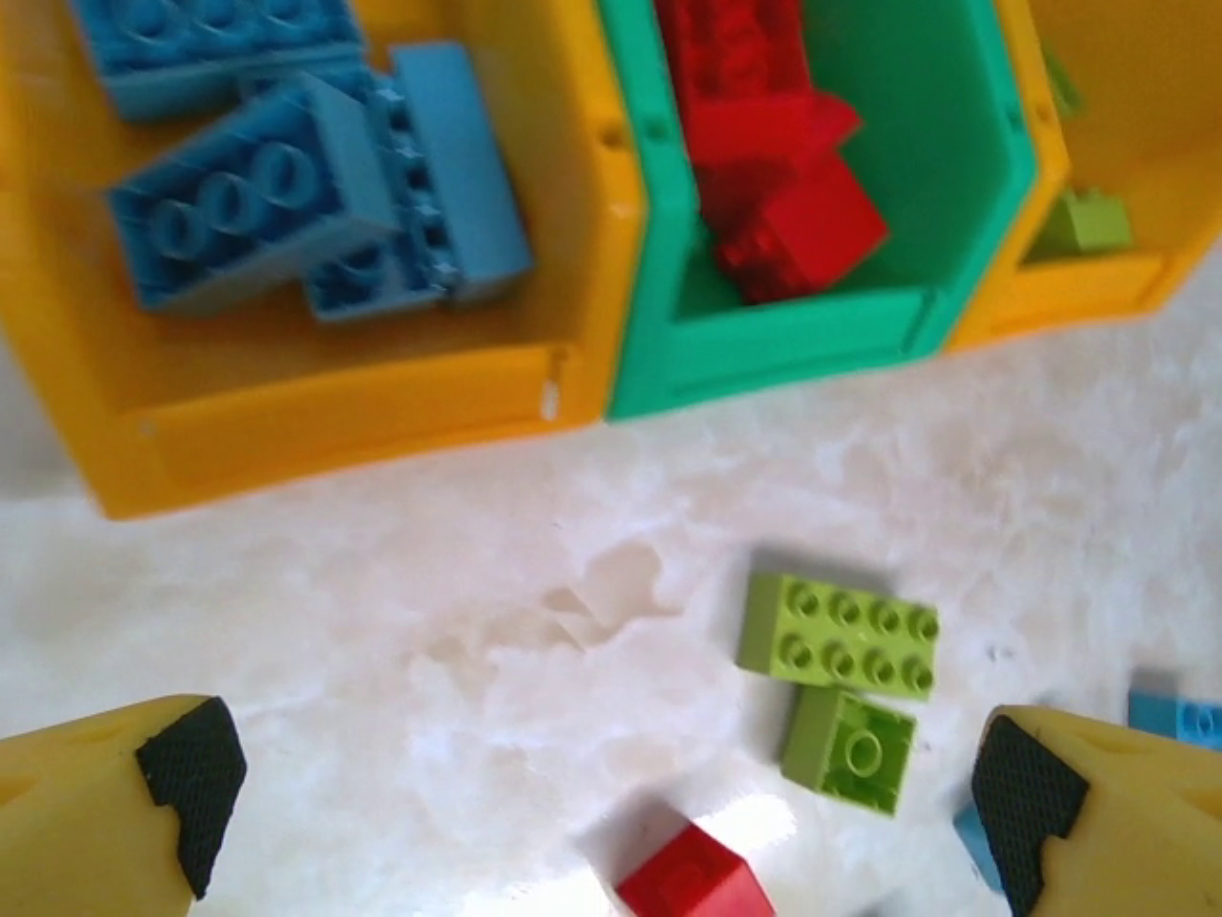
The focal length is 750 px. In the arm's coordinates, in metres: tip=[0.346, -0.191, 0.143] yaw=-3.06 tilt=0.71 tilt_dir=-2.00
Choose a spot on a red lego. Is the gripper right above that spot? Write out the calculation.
Red lego: at (694, 877)
Going straight down, the gripper lands at: (425, 651)
Offset right in the image: about 0.074 m
Offset up in the image: about -0.064 m
Image right, in the arm's axes = (cos(yaw), sin(yaw)) = (cos(-3.06), sin(-3.06)) = (-0.997, -0.082)
Image up, in the arm's axes = (-sin(yaw), cos(yaw)) = (0.082, -0.997)
Move = offset right * image right + offset up * image up = 0.074 * (-0.997, -0.082) + (-0.064) * (0.082, -0.997) = (-0.079, 0.058) m
Target = tip + move = (0.346, -0.191) + (-0.079, 0.058) = (0.267, -0.133) m
Length of the move = sqrt((-0.079)^2 + 0.058^2) = 0.098 m
Lined up (within 0.02 m)? 0.098 >= 0.02, so no
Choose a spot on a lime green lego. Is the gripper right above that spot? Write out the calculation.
Lime green lego: at (808, 631)
Going straight down, the gripper lands at: (425, 651)
Offset right in the image: about 0.114 m
Offset up in the image: about 0.004 m
Image right, in the arm's axes = (cos(yaw), sin(yaw)) = (cos(-3.06), sin(-3.06)) = (-0.997, -0.082)
Image up, in the arm's axes = (-sin(yaw), cos(yaw)) = (0.082, -0.997)
Move = offset right * image right + offset up * image up = 0.114 * (-0.997, -0.082) + 0.004 * (0.082, -0.997) = (-0.113, -0.013) m
Target = tip + move = (0.346, -0.191) + (-0.113, -0.013) = (0.233, -0.204) m
Length of the move = sqrt((-0.113)^2 + (-0.013)^2) = 0.114 m
Lined up (within 0.02 m)? 0.114 >= 0.02, so no
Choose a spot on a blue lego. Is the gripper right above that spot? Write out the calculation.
Blue lego: at (277, 191)
Going straight down, the gripper lands at: (425, 651)
Offset right in the image: about -0.045 m
Offset up in the image: about 0.104 m
Image right, in the arm's axes = (cos(yaw), sin(yaw)) = (cos(-3.06), sin(-3.06)) = (-0.997, -0.082)
Image up, in the arm's axes = (-sin(yaw), cos(yaw)) = (0.082, -0.997)
Move = offset right * image right + offset up * image up = -0.045 * (-0.997, -0.082) + 0.104 * (0.082, -0.997) = (0.053, -0.100) m
Target = tip + move = (0.346, -0.191) + (0.053, -0.100) = (0.399, -0.291) m
Length of the move = sqrt(0.053^2 + (-0.100)^2) = 0.113 m
Lined up (within 0.02 m)? 0.113 >= 0.02, so no
